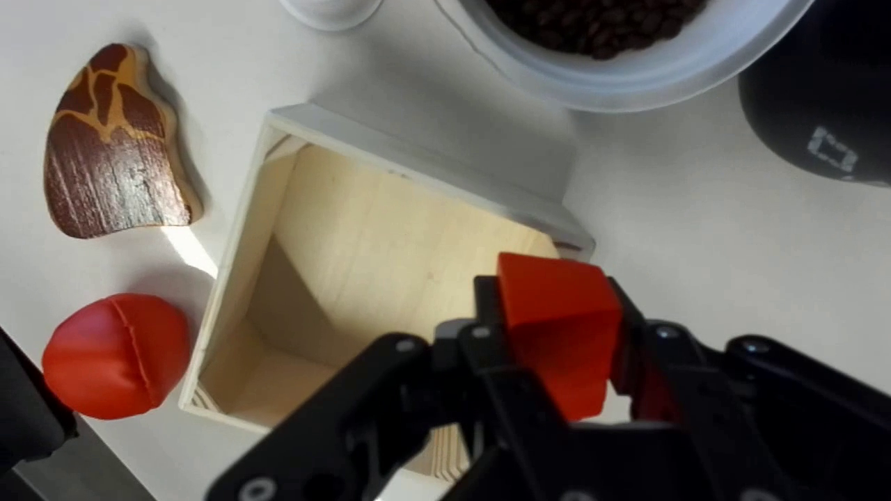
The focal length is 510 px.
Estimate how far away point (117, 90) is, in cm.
22.1
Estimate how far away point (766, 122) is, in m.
0.21
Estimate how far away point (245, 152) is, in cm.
24.2
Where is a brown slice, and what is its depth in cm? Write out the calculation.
Position in the image: (114, 149)
Edges: (83, 67), (131, 227)
Span in the image = sqrt((131 - 83)^2 + (227 - 67)^2) = 167 px
Real span ≈ 7.1 cm
Distance from the camera = focal length * real span / span in the image = 510 * 7.1 / 167 = 21.7 cm
